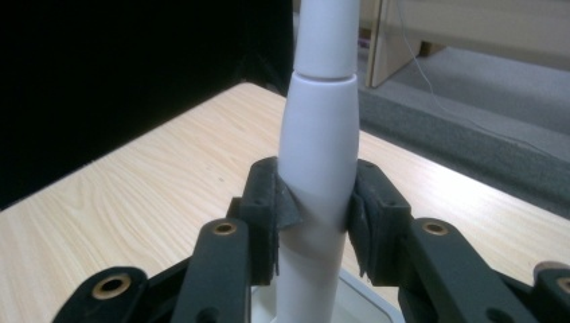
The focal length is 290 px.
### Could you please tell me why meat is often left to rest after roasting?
Resting helps the meat keep more of its juices when it is cut.

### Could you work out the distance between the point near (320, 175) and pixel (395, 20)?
Approx. 1563 millimeters.

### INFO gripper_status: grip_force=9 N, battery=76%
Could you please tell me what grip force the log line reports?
The log line reports a grip force of 9 N.

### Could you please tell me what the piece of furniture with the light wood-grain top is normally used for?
Putting things on

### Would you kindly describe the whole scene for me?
A black two-fingered gripper holds a smooth, pale, rounded object with a seam near its top, above a table with a light wood-grain surface. Part of a pale, flat-looking item shows beneath the gripper. Behind the table are a very dark area on the left and a grey floor with a thin cord on the right.

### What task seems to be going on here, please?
The gripper seems to be picking up or holding a smooth white object over a table.

